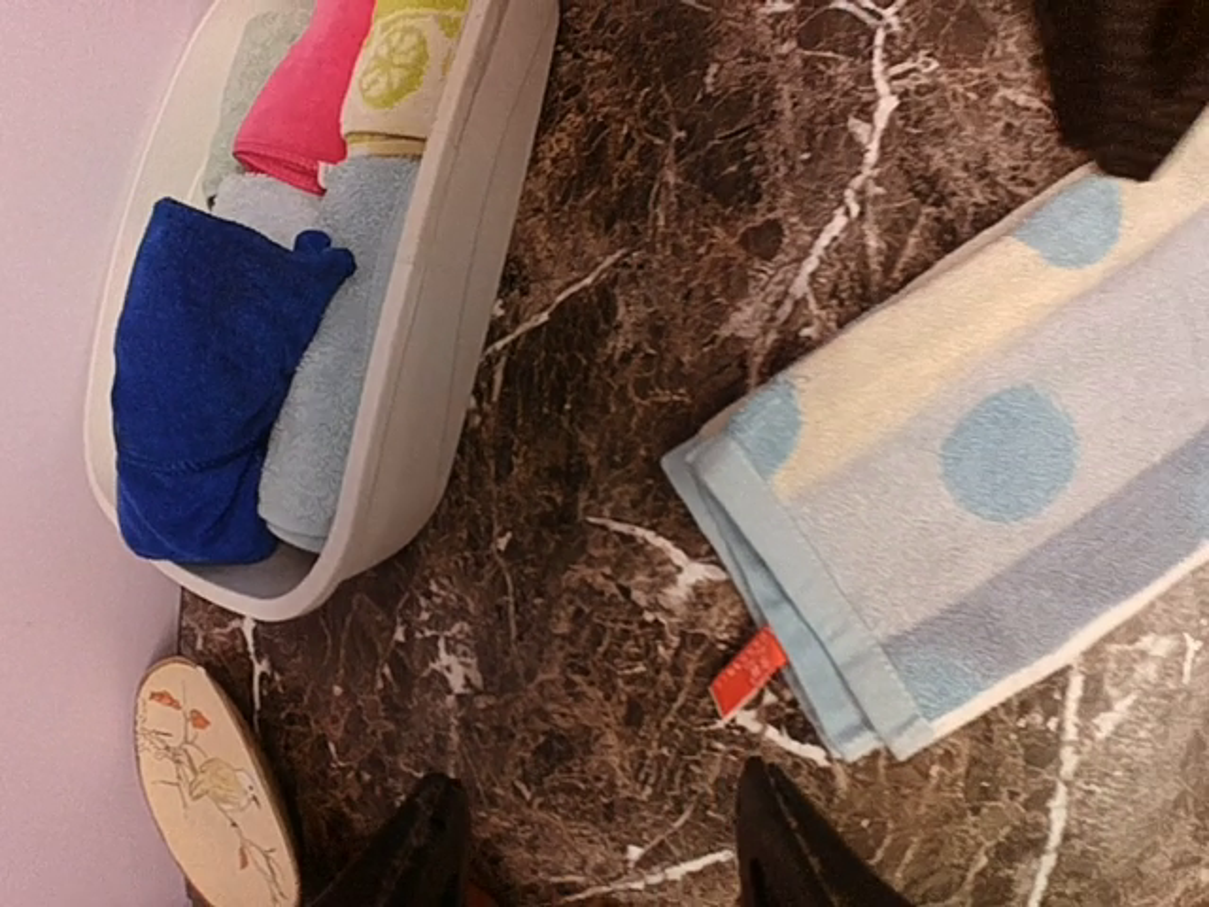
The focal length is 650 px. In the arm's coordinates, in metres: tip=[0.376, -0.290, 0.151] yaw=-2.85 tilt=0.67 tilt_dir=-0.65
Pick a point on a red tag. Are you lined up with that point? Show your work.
Red tag: pixel (762, 656)
Where the gripper would land if it went straight down: (759, 652)
Gap right in the image ≈ 0.001 m
Gap up in the image ≈ -0.001 m
Image right, in the arm's axes = (cos(yaw), sin(yaw)) = (cos(-2.85), sin(-2.85)) = (-0.958, -0.287)
Image up, in the arm's axes = (-sin(yaw), cos(yaw)) = (0.287, -0.958)
Move = gap right × image right + gap up × image up = 0.001 × (-0.958, -0.287) + (-0.001) × (0.287, -0.958) = (-0.001, 0.001) m
Target = tip + move = (0.376, -0.290) + (-0.001, 0.001) = (0.375, -0.289) m
Length of the move = √((-0.001)² + 0.001²) = 0.001 m
Lined up (within 0.02 m)? 0.001 < 0.02, so yes
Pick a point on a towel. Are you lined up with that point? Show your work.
Towel: pixel (223, 307)
Where the gripper would land if it went straight down: (759, 652)
Gap right in the image ≈ -0.163 m
Gap up in the image ≈ 0.121 m
Image right, in the arm's axes = (cos(yaw), sin(yaw)) = (cos(-2.85), sin(-2.85)) = (-0.958, -0.287)
Image up, in the arm's axes = (-sin(yaw), cos(yaw)) = (0.287, -0.958)
Move = gap right × image right + gap up × image up = -0.163 × (-0.958, -0.287) + 0.121 × (0.287, -0.958) = (0.191, -0.069) m
Target = tip + move = (0.376, -0.290) + (0.191, -0.069) = (0.567, -0.359) m
Length of the move = √(0.191² + (-0.069)²) = 0.203 m
Lined up (within 0.02 m)? 0.203 ≥ 0.02, so no
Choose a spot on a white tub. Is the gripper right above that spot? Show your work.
White tub: pixel (480, 142)
Where the gripper would land if it went straight down: (759, 652)
Gap right in the image ≈ -0.080 m
Gap up in the image ≈ 0.181 m
Image right, in the arm's axes = (cos(yaw), sin(yaw)) = (cos(-2.85), sin(-2.85)) = (-0.958, -0.287)
Image up, in the arm's axes = (-sin(yaw), cos(yaw)) = (0.287, -0.958)
Move = gap right × image right + gap up × image up = -0.080 × (-0.958, -0.287) + 0.181 × (0.287, -0.958) = (0.129, -0.150) m
Target = tip + move = (0.376, -0.290) + (0.129, -0.150) = (0.505, -0.440) m
Length of the move = √(0.129² + (-0.150)²) = 0.198 m
Lined up (within 0.02 m)? 0.198 ≥ 0.02, so no
